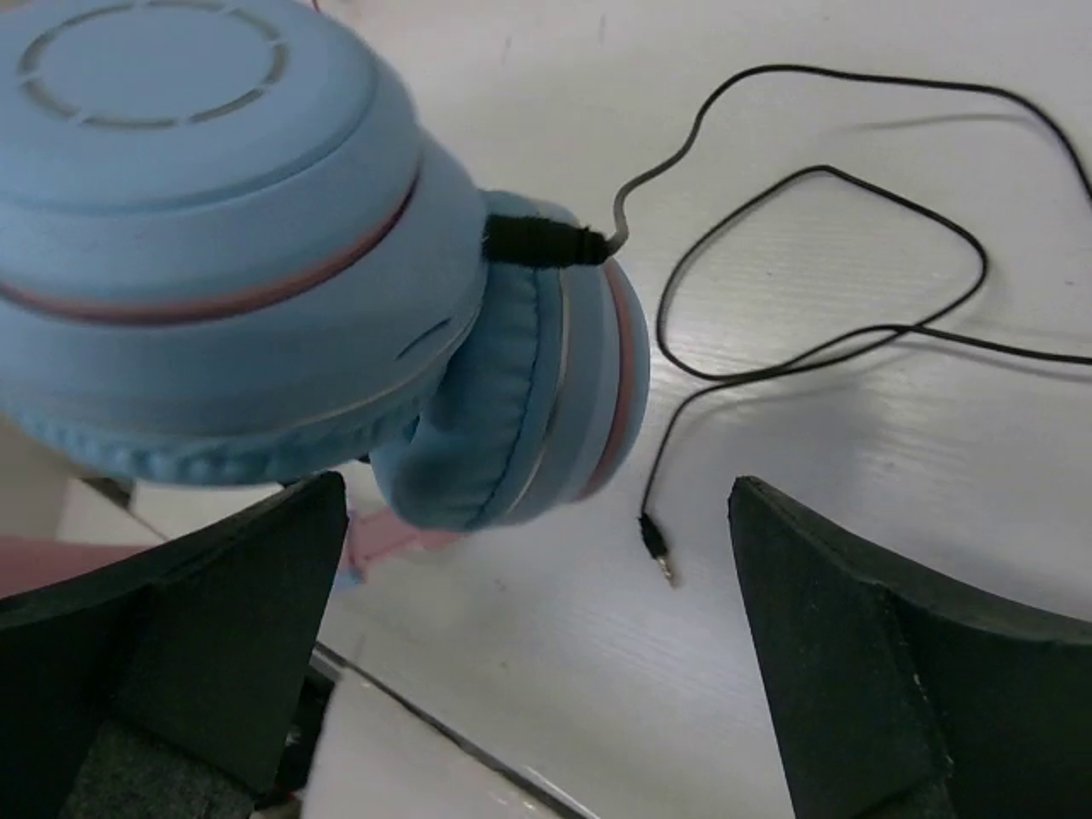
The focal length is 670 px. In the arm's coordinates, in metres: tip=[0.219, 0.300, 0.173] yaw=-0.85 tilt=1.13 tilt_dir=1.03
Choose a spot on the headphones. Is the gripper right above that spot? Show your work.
Headphones: pixel (256, 290)
Where the gripper would land: (534, 490)
Gap right in the picture ≈ 0.009 m (measured parallel to the ground, though from here the point appears left of the landing spot)
Gap up in the picture ≈ 0.023 m
Picture right, in the arm's axes = (cos(yaw), sin(yaw)) = (cos(-0.85), sin(-0.85)) = (0.660, -0.751)
Picture up, in the arm's axes = (-sin(yaw), cos(yaw)) = (0.751, 0.660)
Move = gap right × picture right + gap up × picture up = 0.009 × (0.660, -0.751) + 0.023 × (0.751, 0.660) = (0.023, 0.008) m
New position = tip + move = (0.219, 0.300) + (0.023, 0.008) = (0.242, 0.308) m
Distance to move = √(0.023² + 0.008²) = 0.024 m
Lined up (within 0.02 m)? 0.024 ≥ 0.02, so no
